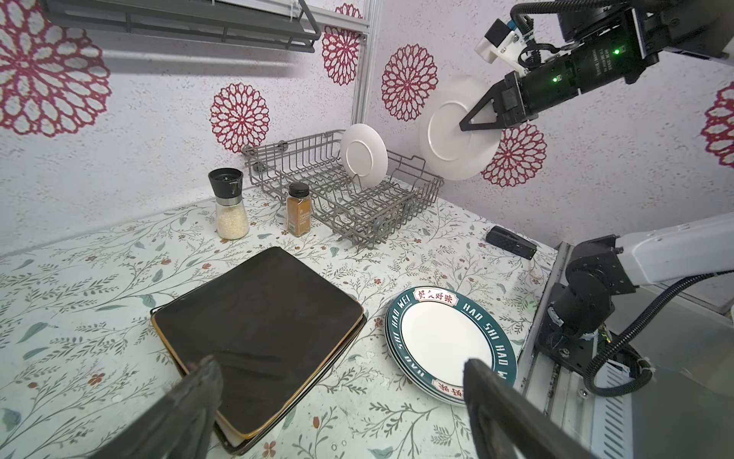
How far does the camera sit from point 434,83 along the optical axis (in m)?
0.790

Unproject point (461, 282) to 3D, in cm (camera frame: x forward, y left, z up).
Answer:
(52.0, -23.7, -10.4)

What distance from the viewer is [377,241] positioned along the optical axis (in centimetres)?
59.7

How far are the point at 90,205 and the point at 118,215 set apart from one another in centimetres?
5.3

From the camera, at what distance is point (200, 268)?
475mm

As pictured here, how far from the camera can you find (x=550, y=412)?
0.340 m

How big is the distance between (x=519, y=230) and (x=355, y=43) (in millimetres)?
770

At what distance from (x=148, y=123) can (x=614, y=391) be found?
0.937 metres

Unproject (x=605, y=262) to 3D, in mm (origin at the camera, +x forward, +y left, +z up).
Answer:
(370, -377, -47)

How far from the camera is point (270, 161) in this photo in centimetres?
80.6

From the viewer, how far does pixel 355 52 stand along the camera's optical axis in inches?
34.94

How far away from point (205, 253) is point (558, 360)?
631 mm

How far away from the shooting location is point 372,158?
73.7 centimetres

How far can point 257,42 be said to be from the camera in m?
0.563

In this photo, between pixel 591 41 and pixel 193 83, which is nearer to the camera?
pixel 591 41

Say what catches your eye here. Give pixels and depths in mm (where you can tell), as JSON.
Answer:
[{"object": "white plate", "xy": [449, 153], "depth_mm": 495}, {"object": "bench", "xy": [119, 254], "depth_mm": 481}, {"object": "dish rack", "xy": [397, 207]}]

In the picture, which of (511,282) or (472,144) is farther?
(511,282)
